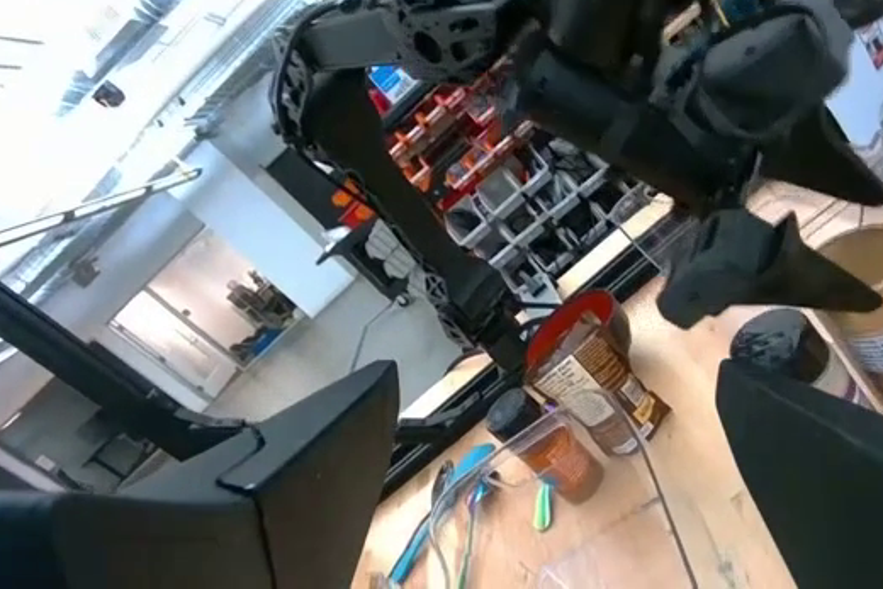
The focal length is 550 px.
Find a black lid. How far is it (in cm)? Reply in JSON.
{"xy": [513, 413], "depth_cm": 43.6}
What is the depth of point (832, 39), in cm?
22.3
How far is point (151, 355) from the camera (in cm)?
499.1
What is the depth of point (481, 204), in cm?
225.5
